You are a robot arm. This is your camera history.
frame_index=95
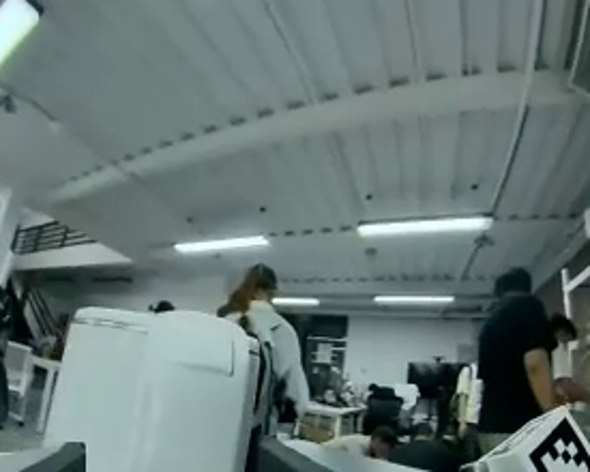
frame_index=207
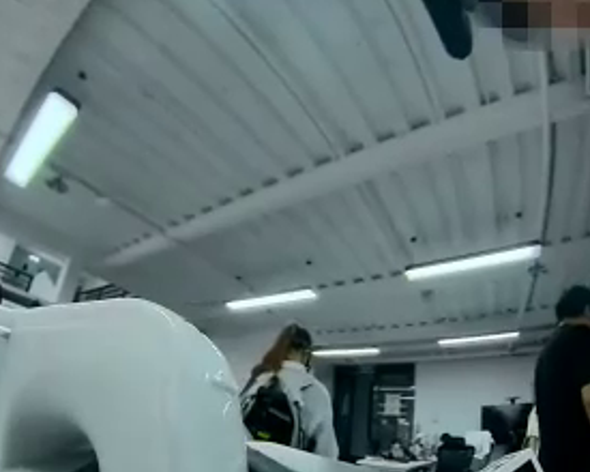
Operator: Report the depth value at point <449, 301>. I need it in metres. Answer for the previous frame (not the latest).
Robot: It's roughly 5.12 metres from the lens.
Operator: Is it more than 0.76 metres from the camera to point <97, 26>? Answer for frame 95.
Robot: Yes.
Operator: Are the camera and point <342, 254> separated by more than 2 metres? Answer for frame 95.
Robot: Yes.
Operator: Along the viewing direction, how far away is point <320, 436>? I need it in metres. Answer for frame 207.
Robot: The camera is 1.17 metres from point <320, 436>.
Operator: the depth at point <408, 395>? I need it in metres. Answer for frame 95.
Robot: 4.50 metres from the camera.
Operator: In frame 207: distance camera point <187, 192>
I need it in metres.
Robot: It's about 2.85 metres away.
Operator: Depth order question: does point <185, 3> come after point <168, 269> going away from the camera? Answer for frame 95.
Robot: No.
